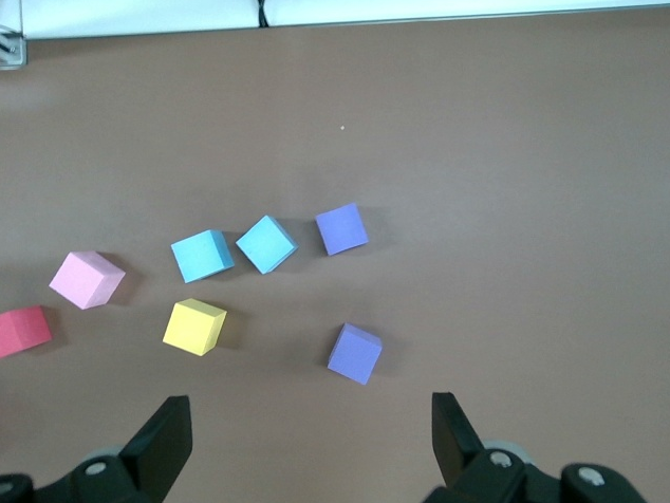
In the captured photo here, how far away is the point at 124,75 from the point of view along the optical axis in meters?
0.651

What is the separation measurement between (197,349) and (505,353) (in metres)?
0.466

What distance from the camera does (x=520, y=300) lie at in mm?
625

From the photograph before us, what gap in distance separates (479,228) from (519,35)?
30.1 centimetres

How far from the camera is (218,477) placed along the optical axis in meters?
0.657

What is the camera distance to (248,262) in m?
0.648

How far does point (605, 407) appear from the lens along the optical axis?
62.1 cm

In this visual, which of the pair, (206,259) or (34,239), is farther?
(34,239)

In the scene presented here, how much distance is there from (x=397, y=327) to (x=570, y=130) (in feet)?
1.309

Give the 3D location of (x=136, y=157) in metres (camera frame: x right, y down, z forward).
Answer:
(-0.317, -0.149, 0.652)

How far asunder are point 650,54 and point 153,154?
2.548ft

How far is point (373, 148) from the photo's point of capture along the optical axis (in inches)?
24.88

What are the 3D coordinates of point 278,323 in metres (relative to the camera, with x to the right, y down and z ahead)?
(-0.089, 0.114, 0.647)

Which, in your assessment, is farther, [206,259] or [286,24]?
[286,24]

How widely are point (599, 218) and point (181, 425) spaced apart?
2.191 ft

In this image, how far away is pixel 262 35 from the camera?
63.7 cm

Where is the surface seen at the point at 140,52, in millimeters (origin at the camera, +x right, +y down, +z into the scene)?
(-311, -318, 649)

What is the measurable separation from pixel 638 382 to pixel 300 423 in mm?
527

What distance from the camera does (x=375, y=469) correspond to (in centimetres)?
64.3

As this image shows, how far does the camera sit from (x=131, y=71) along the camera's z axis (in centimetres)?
65.0
